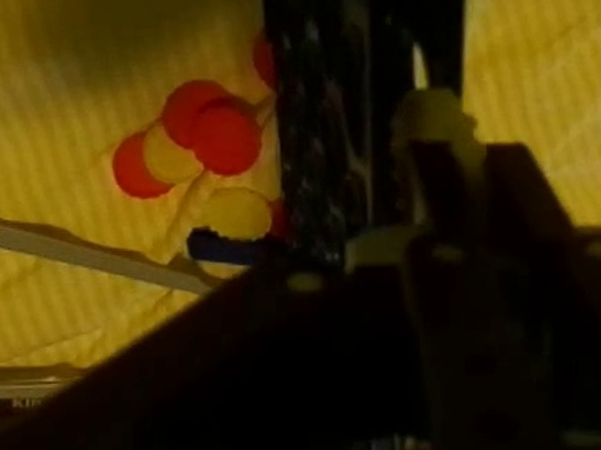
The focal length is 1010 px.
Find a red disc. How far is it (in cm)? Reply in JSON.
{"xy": [228, 137], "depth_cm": 44.1}
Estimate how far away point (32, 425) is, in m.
0.096
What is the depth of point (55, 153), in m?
0.439
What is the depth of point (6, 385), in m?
0.482
